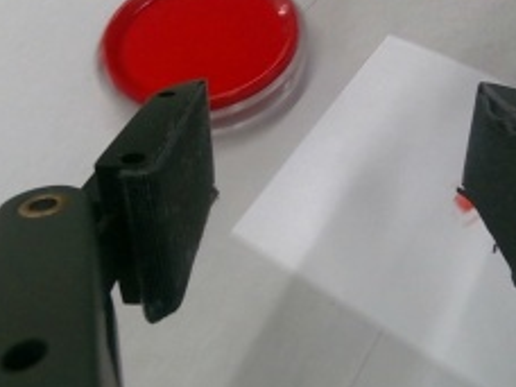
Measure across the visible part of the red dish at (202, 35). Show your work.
Physical span ≈ 7.7 cm
Edge pixels: (117, 8), (297, 78)
Span in pixels = sqrt((297 - 117)^2 + (78 - 8)^2) = 193 px
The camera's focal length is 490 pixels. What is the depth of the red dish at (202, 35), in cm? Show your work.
Depth = focal length * physical span / span in pixels = 490 * 7.7 / 193 = 19.5 cm
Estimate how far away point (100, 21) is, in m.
0.22
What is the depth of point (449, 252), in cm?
14.9
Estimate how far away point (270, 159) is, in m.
0.17
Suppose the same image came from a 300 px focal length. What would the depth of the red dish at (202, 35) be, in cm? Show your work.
Depth = focal length * physical span / span in pixels = 300 * 7.7 / 193 = 12.0 cm
